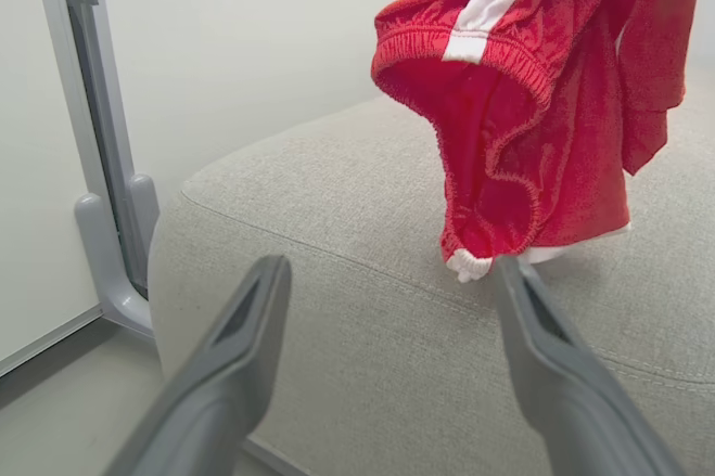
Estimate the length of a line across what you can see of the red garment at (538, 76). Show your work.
Real span: about 14.5 cm
Opposite edges: (427, 120), (693, 16)
Apparent span = sqrt((693 - 427)^2 + (120 - 16)^2) = 286 px
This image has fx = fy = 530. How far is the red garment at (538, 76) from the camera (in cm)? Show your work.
Distance from the camera = focal length * real span / apparent span = 530 * 14.5 / 286 = 26.9 cm
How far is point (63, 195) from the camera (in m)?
0.66
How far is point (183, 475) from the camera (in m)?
0.06
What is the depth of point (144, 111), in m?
0.73
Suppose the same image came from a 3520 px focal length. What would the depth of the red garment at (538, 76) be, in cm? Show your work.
Distance from the camera = focal length * real span / apparent span = 3520 * 14.5 / 286 = 178.5 cm
